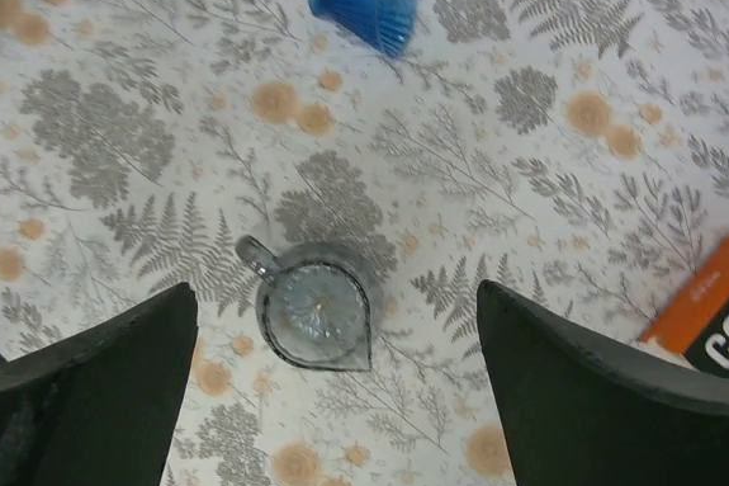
**How far laterally do the gripper fingers have to travel to be aligned with the orange box located at x=715, y=315 (inches)? Reply in plain English.**
11.7 inches to the right, roughly.

**What distance separates the orange box located at x=715, y=315 from the camera (inches)? Reply in plain English.**
I'd say 15.1 inches.

